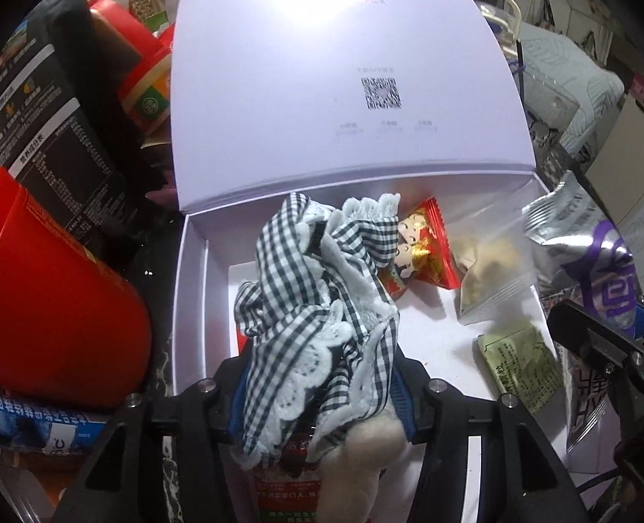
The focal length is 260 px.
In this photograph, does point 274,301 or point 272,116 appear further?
point 272,116

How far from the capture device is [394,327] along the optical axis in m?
0.078

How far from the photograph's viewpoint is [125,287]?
132mm

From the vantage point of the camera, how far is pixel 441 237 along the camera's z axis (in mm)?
127

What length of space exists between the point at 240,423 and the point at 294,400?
0.80 inches

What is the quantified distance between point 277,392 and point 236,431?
18mm

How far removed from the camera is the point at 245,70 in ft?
0.338

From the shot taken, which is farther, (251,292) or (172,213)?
(172,213)

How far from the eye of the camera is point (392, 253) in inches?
4.09

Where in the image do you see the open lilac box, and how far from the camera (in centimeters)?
(193, 303), 10.9 centimeters

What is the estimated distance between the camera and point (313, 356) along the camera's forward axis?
6.6cm

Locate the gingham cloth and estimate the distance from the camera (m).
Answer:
(315, 303), 0.077 m

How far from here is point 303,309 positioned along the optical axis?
7.4 centimetres

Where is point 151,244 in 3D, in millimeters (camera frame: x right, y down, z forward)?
(-142, -15, 181)

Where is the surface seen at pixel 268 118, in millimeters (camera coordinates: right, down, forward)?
(-26, -70, 110)

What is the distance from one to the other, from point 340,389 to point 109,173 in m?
0.188

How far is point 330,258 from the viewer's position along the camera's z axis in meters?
0.081

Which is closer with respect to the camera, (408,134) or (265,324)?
(265,324)

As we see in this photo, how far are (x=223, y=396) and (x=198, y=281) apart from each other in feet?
0.217
